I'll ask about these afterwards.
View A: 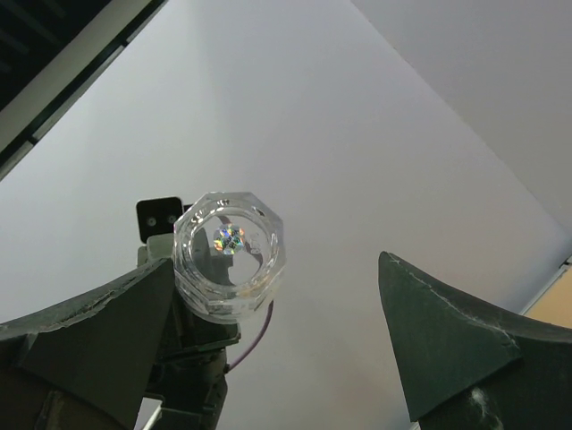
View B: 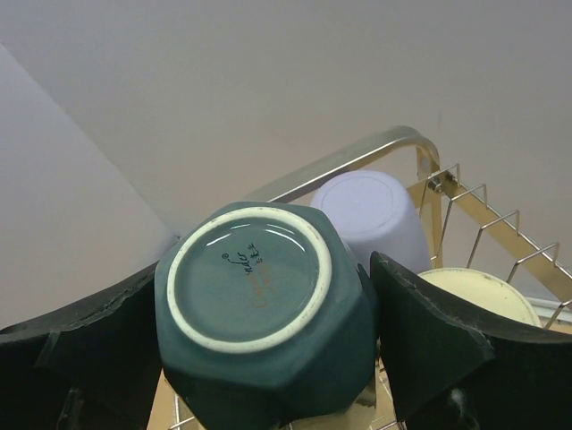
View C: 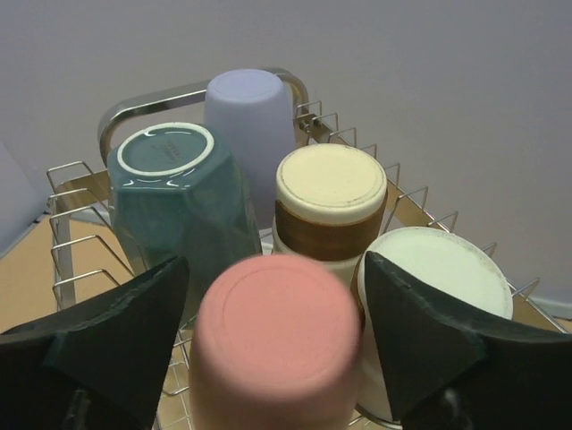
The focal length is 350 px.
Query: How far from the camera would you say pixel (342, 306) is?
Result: 112 millimetres
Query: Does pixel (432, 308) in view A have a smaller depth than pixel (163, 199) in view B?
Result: yes
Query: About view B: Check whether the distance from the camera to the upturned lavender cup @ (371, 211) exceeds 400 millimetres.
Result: no
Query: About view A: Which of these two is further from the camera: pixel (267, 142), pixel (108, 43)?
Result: pixel (108, 43)
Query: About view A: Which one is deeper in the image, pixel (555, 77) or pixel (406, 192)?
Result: pixel (406, 192)
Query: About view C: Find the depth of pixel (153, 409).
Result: 110 millimetres
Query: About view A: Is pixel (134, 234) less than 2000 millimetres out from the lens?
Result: yes
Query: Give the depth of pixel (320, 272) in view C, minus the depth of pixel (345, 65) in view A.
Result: -559 millimetres
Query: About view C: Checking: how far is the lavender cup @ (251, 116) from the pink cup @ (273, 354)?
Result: 162 millimetres
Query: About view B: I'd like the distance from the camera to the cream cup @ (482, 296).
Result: 152 millimetres
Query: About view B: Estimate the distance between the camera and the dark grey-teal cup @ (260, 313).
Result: 92 millimetres
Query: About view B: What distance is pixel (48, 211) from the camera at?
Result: 651 millimetres
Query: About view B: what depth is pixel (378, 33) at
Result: 329 millimetres
